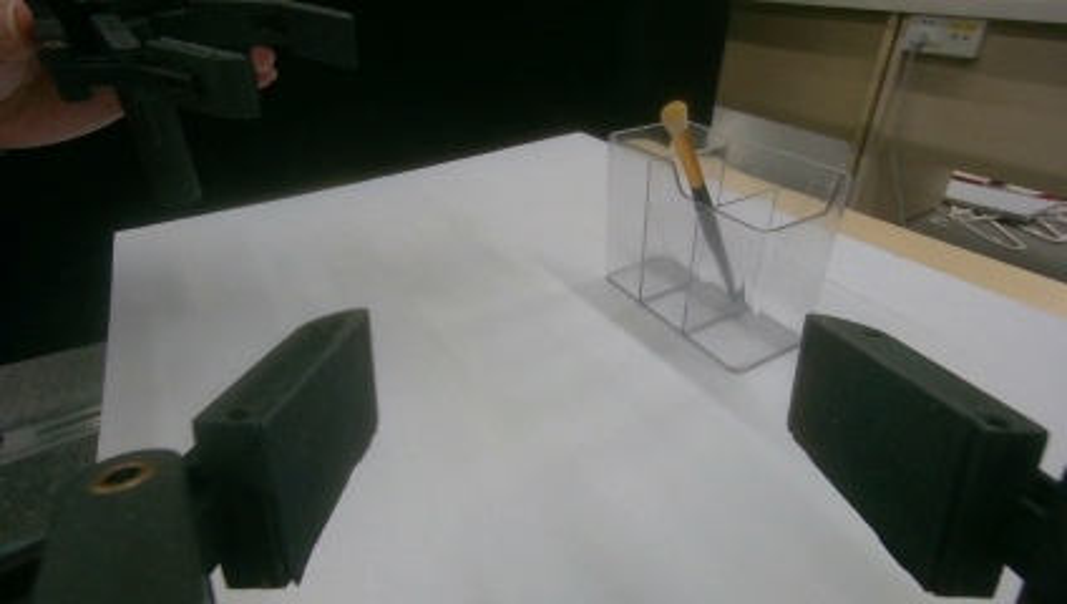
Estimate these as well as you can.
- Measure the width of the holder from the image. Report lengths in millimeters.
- 130 mm.
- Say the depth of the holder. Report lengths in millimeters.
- 279 mm.
